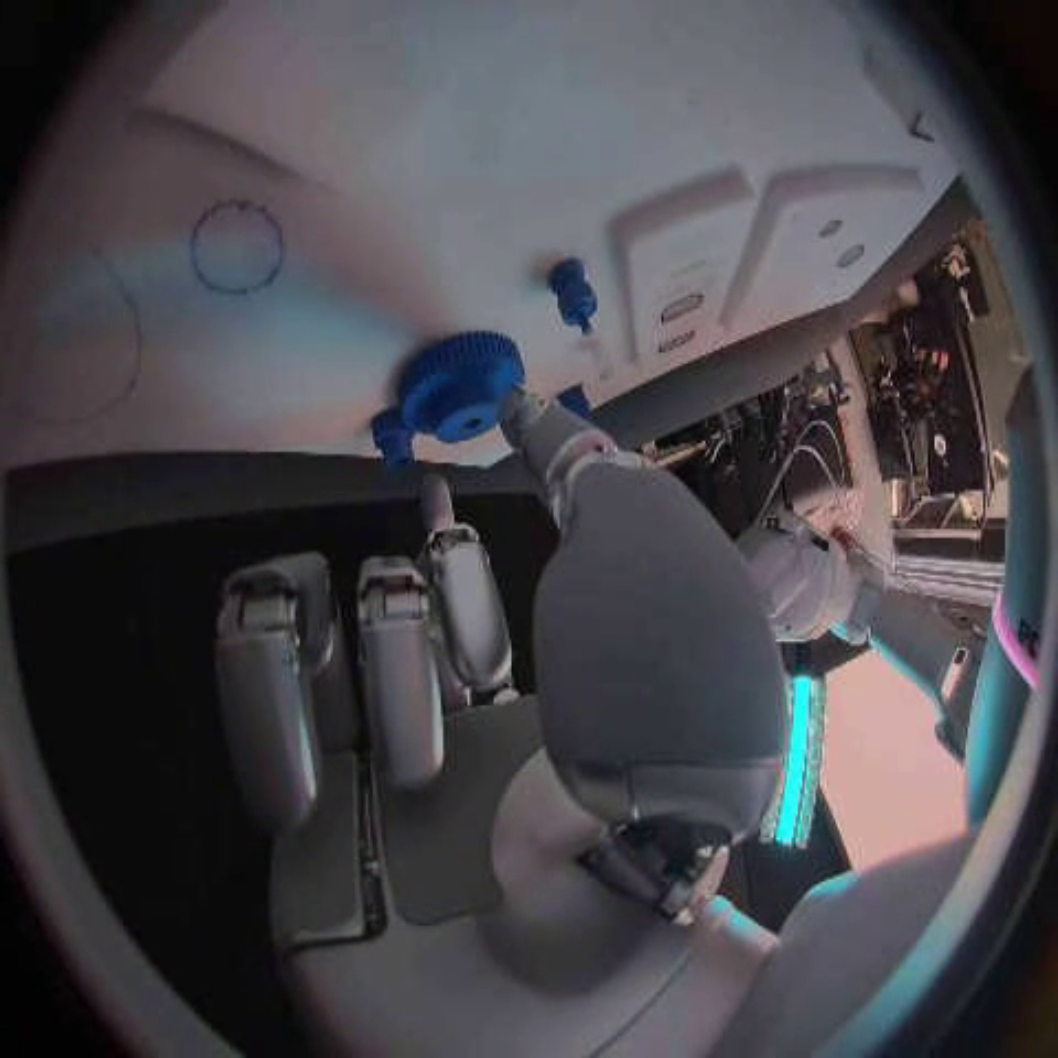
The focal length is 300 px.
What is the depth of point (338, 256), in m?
0.06
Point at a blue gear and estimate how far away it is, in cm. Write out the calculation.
Location: (452, 391)
Opposite edges: (399, 407), (522, 366)
Span in pixels = sqrt((522 - 399)**2 + (407 - 366)**2) = 130 px
Physical span ~ 5.5 cm
Distance = focal length * physical span / span in pixels = 300 * 5.5 / 130 = 12.7 cm
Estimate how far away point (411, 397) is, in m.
0.11
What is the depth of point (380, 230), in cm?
5.5
